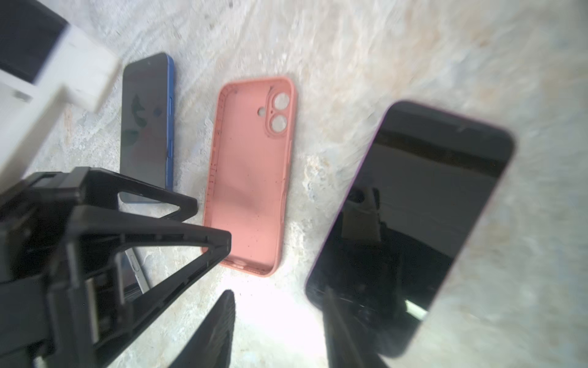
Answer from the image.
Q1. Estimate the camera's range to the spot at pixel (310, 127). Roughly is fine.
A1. 17 cm

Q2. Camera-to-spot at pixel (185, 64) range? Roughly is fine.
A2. 22 cm

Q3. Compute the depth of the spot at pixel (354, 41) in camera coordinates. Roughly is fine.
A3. 16 cm

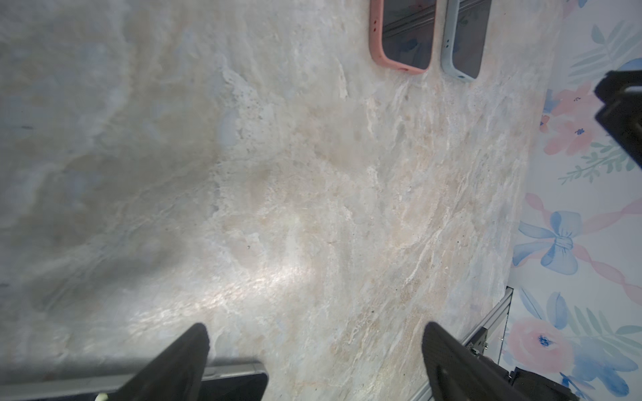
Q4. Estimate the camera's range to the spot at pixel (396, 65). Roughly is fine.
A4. 18 cm

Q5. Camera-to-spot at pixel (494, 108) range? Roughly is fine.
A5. 33 cm

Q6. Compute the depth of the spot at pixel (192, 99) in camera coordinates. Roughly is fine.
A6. 11 cm

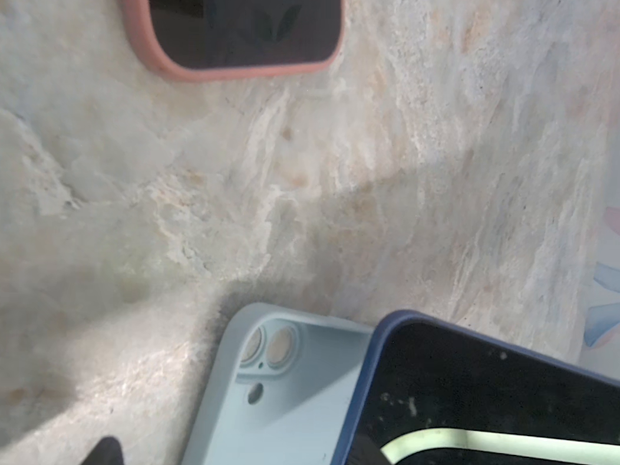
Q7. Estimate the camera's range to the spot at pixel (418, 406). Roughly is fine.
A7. 14 cm

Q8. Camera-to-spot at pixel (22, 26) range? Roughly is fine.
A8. 8 cm

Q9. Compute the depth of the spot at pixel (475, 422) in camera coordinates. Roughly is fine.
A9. 14 cm

